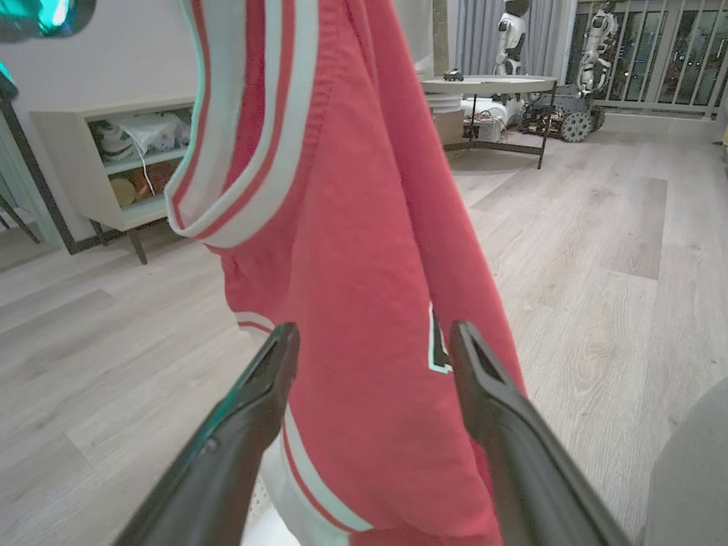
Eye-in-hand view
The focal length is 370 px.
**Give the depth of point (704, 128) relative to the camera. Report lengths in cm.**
264.4 cm

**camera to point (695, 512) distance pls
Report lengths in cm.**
31.5 cm

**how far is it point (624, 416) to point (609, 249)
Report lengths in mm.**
751 mm

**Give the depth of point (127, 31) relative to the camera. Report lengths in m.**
1.398 m

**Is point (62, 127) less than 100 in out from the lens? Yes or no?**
yes

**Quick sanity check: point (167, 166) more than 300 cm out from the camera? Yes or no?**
no

